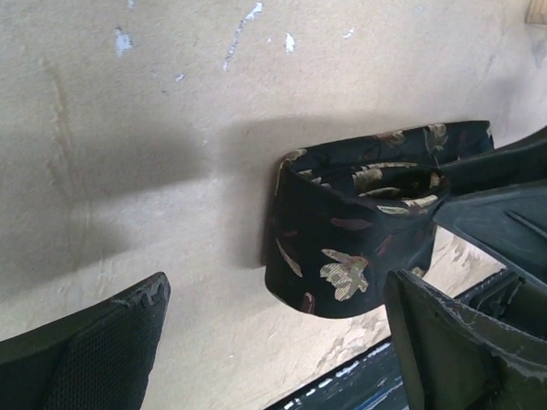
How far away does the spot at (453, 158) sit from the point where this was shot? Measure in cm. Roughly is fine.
28 cm from the camera.
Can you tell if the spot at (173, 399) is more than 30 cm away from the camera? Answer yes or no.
No
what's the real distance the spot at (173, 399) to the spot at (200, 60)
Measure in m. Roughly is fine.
Looks like 0.17 m.
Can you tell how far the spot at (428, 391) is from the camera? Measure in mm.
About 109 mm.
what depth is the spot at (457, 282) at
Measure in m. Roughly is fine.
Depth: 0.40 m.
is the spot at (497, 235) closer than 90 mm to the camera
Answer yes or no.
No
